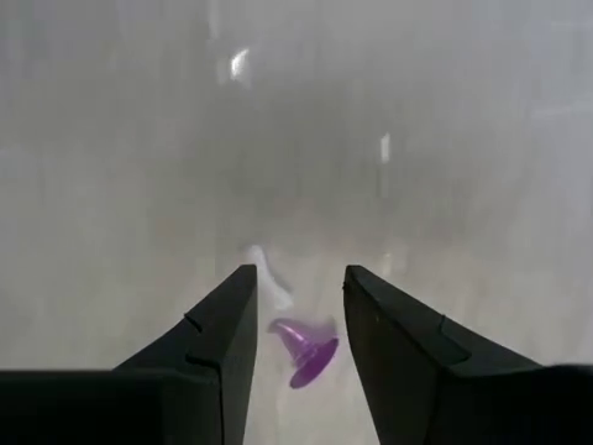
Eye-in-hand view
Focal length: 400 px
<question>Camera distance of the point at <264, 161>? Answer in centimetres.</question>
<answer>13.0 cm</answer>
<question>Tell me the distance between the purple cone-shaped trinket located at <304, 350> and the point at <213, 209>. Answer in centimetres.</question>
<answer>6.1 cm</answer>
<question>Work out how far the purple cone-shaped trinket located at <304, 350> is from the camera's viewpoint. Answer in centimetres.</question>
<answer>14.7 cm</answer>
